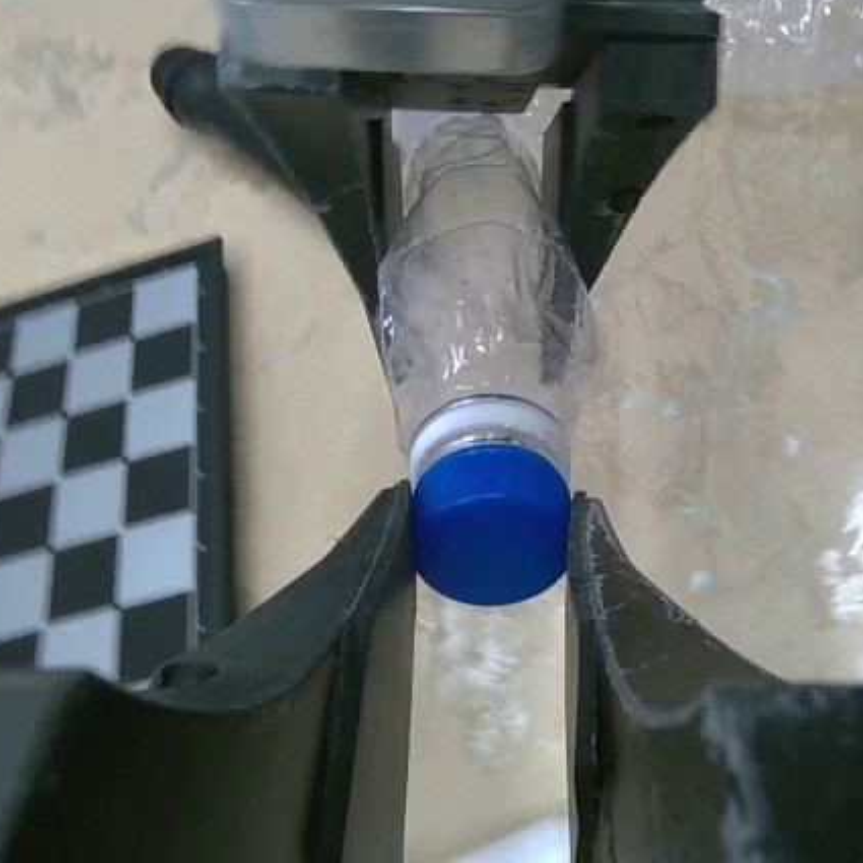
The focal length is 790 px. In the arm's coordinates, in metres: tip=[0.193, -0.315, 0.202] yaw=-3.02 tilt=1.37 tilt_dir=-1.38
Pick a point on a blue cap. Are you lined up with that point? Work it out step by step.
Blue cap: pixel (492, 502)
Going straight down, the gripper lands at: (491, 512)
Error right in the image ~ 0.007 m
Error up in the image ~ -0.004 m
Image right, in the arm's axes = (cos(yaw), sin(yaw)) = (cos(-3.02), sin(-3.02)) = (-0.993, -0.121)
Image up, in the arm's axes = (-sin(yaw), cos(yaw)) = (0.121, -0.993)
Move = error right * image right + error up * image up = 0.007 * (-0.993, -0.121) + (-0.004) * (0.121, -0.993) = (-0.007, 0.003) m
Target = tip + move = (0.193, -0.315) + (-0.007, 0.003) = (0.186, -0.312) m
Distance to move = sqrt((-0.007)**2 + 0.003**2) = 0.008 m
Lined up (within 0.02 m)? 0.008 < 0.02, so yes
